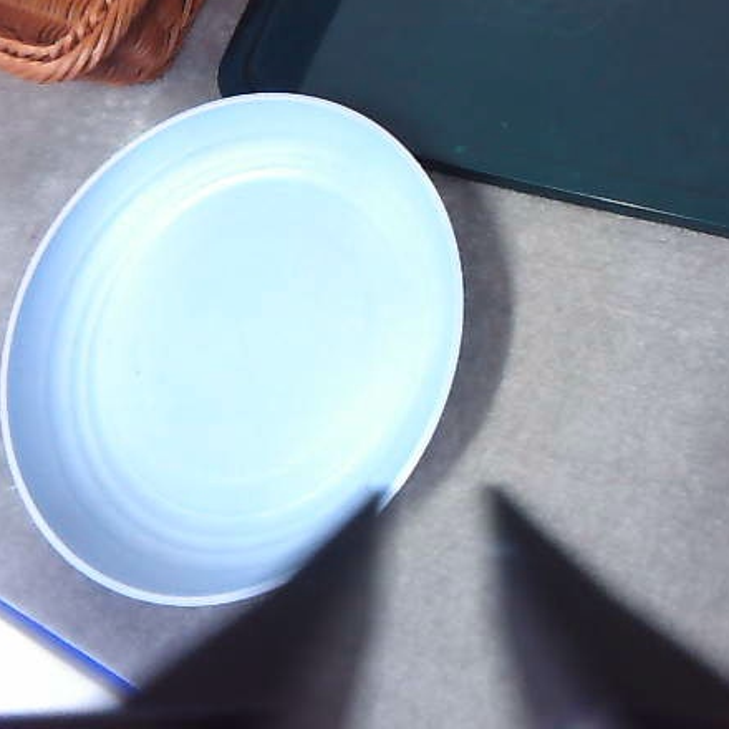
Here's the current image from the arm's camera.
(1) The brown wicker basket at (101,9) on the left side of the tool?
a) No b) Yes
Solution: b
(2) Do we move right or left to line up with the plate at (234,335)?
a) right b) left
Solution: b
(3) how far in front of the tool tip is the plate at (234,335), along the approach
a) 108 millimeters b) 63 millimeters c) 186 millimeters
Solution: c
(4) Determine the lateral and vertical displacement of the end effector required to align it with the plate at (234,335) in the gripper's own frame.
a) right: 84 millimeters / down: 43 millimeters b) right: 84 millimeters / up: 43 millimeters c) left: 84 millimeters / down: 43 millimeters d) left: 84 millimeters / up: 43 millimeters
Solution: c
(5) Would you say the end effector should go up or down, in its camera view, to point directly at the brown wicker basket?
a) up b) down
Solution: a
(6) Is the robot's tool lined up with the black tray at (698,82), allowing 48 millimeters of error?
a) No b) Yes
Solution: a
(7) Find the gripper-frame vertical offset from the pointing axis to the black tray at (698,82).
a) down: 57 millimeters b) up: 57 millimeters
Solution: b
